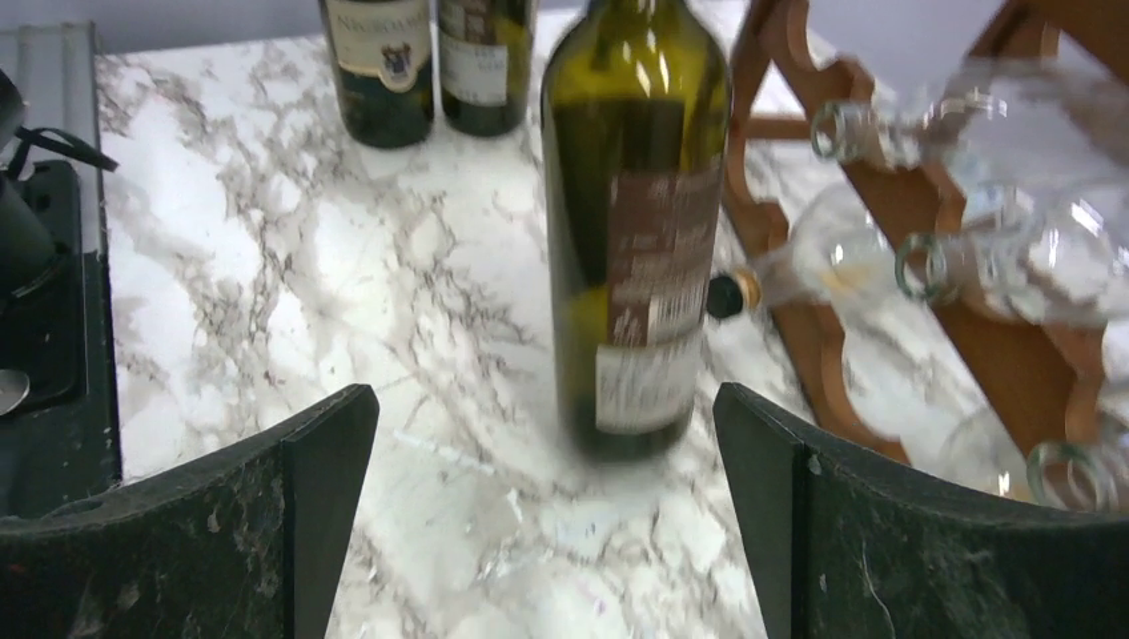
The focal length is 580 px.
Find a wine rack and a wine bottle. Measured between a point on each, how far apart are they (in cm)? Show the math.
Wine rack: at (1036, 369), depth ≈ 22.2 cm
Wine bottle: at (479, 119), depth ≈ 46.5 cm
Gap in the image plane ≈ 31.2 cm
Depth gap = 46.5 - 22.2 = 24.3 cm
Straight-line distance = √(gap in the image plane² + depth gap²) = √(31.2² + 24.3²) = 39.5 cm
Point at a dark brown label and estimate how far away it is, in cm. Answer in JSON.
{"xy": [665, 203], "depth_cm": 21.0}
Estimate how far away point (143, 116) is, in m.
0.444
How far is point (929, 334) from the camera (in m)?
0.420
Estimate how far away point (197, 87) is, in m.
0.473
